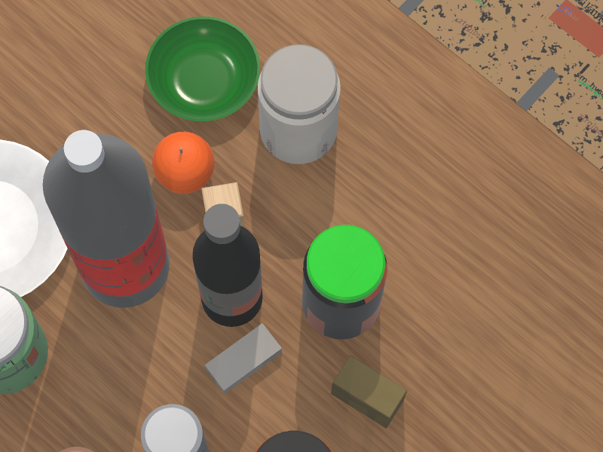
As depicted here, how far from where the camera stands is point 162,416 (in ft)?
4.174

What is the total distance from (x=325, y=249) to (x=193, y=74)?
298mm

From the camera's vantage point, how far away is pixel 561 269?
145.8 centimetres

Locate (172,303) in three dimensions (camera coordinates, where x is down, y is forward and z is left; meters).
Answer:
(0.075, 1.444, 0.126)

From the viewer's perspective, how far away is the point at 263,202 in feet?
4.849

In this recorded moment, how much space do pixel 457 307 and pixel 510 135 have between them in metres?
0.191

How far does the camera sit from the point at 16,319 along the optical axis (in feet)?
4.344

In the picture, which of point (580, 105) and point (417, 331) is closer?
point (417, 331)

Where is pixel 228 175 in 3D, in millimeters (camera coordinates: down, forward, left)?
(-51, 1487, 74)

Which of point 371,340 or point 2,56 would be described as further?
point 2,56

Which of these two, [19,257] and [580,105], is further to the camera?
[580,105]

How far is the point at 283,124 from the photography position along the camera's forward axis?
54.94 inches

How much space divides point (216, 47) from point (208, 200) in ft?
0.594

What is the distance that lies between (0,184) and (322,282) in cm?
37.3

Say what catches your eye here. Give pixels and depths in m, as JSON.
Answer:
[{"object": "bottle", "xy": [228, 268], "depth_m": 1.285}, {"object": "box", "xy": [368, 391], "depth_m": 1.366}]

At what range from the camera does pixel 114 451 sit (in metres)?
1.397

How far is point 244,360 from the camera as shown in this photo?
1.409 metres

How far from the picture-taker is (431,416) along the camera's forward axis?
1409mm
